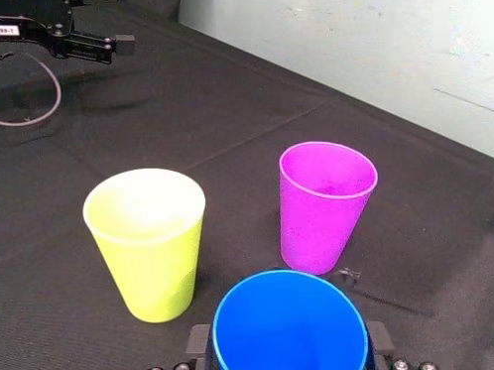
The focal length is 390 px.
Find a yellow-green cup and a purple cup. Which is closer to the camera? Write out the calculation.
Yellow-green cup: at (147, 246), depth ≈ 18.9 cm
Purple cup: at (325, 206), depth ≈ 23.6 cm
Comparison: 18.9 < 23.6
Closer to the camera: yellow-green cup
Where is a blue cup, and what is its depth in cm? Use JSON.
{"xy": [289, 315], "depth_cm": 18.8}
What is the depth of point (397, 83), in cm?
75.7
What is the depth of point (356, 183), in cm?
27.6
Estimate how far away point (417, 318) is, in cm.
26.9
